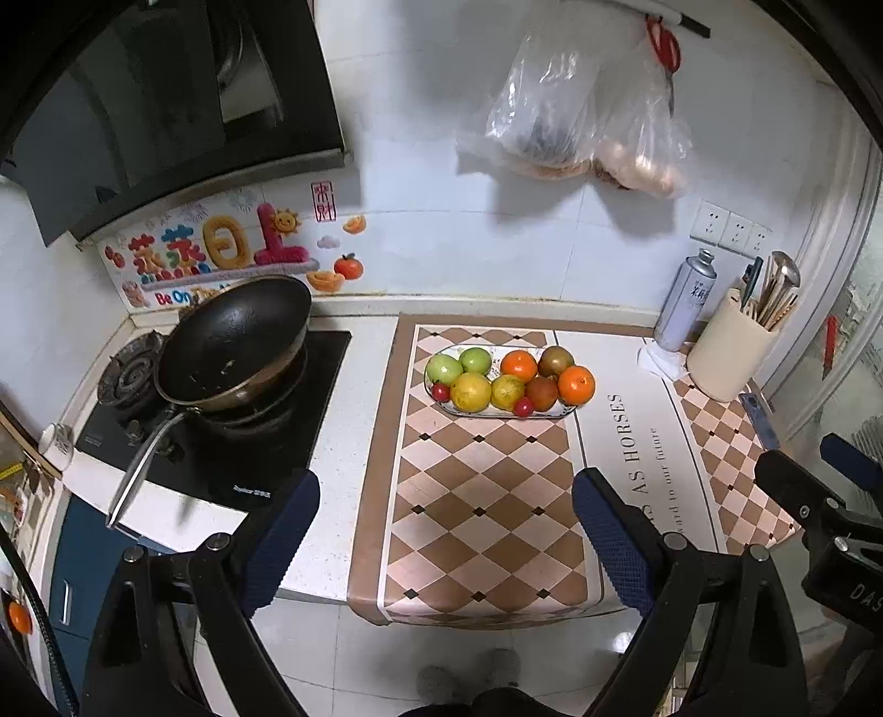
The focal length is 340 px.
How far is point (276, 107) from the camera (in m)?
0.320
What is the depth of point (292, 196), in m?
0.523
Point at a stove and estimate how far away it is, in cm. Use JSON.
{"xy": [234, 456], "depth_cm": 47.0}
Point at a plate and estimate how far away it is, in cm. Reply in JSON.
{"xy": [498, 352], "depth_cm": 61.4}
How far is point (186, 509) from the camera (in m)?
0.401
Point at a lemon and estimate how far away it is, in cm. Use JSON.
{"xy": [470, 391], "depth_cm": 49.1}
